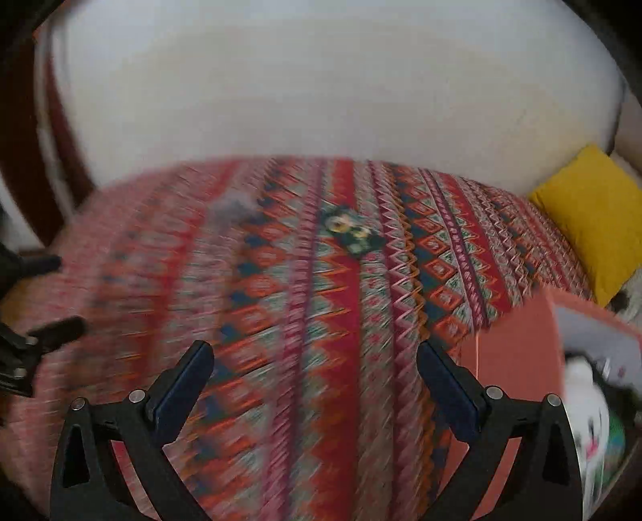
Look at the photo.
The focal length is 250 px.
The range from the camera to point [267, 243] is 26.9 cm.
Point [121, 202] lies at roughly 33.1 cm from the camera.
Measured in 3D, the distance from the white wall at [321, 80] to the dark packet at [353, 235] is 32.3 cm.
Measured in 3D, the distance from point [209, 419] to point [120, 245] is 26.3 cm.
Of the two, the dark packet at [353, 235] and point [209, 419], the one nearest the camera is point [209, 419].
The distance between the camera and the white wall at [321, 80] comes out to 36.0 cm.
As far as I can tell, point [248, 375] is 18.1 cm from the camera.
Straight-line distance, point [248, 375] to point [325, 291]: 10.5 cm.
